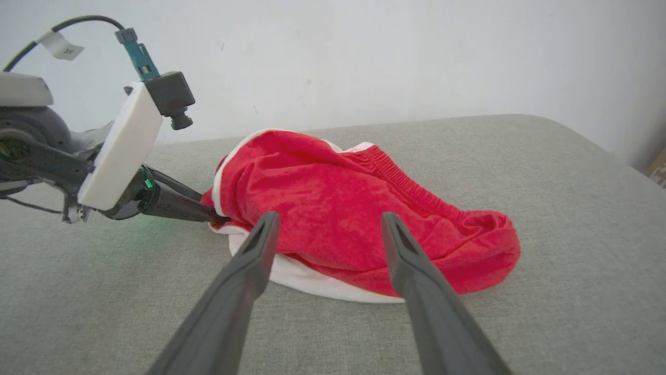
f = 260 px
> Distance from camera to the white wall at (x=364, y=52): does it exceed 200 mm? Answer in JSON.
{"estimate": true}
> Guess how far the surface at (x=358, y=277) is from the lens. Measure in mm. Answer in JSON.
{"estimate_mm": 190}
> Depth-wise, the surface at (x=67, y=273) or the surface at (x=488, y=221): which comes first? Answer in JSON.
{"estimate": "surface at (x=488, y=221)"}
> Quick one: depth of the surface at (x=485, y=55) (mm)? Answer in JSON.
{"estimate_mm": 505}
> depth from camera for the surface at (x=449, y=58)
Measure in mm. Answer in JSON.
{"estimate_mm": 508}
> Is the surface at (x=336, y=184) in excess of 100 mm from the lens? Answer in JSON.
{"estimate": true}
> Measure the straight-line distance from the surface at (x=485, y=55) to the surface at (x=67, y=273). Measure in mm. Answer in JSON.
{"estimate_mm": 709}
